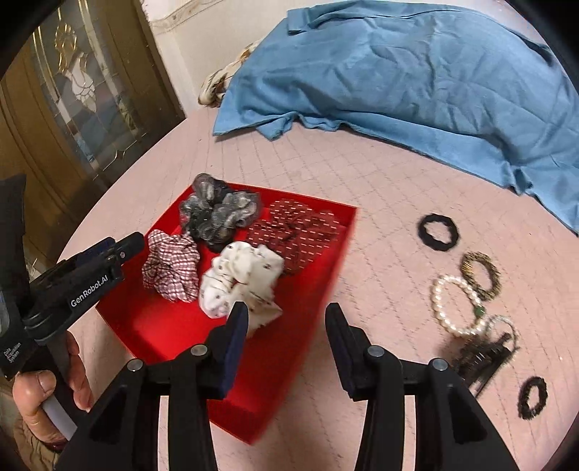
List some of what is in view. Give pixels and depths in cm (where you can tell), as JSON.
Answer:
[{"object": "red tray", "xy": [163, 326], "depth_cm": 20.3}, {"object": "pearl bracelet", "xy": [456, 304]}, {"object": "dark hair clip", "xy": [485, 357]}, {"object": "blue cloth", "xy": [398, 73]}, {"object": "gold-black bracelet", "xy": [481, 270]}]

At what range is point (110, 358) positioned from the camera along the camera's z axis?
18.7 centimetres

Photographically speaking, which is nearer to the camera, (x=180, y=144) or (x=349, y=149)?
(x=349, y=149)

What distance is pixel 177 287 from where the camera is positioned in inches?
7.88

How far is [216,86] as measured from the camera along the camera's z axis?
510mm

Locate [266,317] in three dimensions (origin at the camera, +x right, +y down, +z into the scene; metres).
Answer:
(-0.016, 0.054, 0.174)

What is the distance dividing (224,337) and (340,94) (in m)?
0.455

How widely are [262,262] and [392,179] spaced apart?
23.6 cm

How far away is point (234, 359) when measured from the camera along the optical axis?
0.264 feet

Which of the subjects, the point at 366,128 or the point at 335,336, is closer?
the point at 335,336

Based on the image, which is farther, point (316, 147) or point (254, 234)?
point (316, 147)

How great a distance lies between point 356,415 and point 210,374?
14.1 cm

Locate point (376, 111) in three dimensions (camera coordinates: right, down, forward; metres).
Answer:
(0.181, -0.276, 0.352)

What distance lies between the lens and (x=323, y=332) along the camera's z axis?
0.187 meters

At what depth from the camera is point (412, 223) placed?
239 mm

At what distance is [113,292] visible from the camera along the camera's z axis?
213 mm

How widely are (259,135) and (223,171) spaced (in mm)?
134

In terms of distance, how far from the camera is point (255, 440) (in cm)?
11.3
